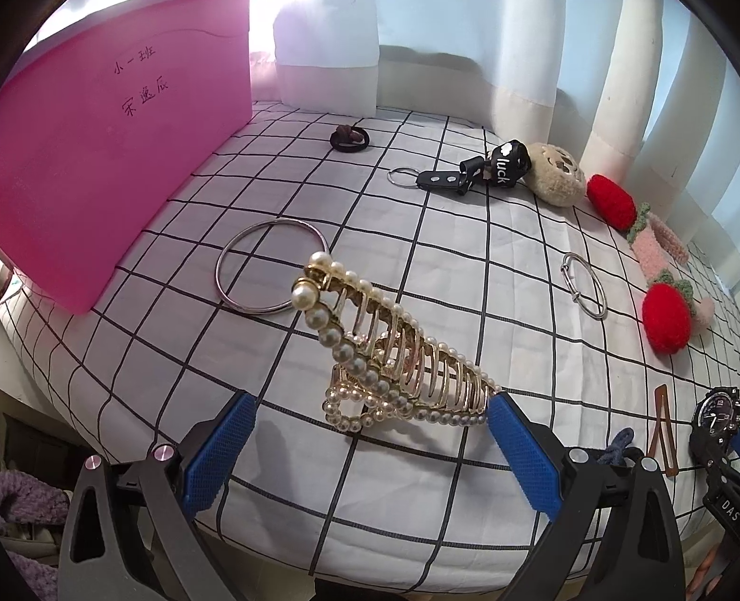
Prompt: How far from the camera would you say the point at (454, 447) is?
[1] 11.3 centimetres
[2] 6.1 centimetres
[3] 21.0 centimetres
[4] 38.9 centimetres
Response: 1

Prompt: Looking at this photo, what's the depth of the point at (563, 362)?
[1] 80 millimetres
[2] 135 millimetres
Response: 2

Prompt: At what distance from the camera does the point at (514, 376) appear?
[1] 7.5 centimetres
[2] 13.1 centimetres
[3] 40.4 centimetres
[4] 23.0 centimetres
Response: 2

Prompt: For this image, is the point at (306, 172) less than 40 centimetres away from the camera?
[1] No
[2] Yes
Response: 2

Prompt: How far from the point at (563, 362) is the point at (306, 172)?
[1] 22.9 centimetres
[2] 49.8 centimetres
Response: 1

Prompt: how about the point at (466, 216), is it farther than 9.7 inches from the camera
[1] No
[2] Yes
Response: 1

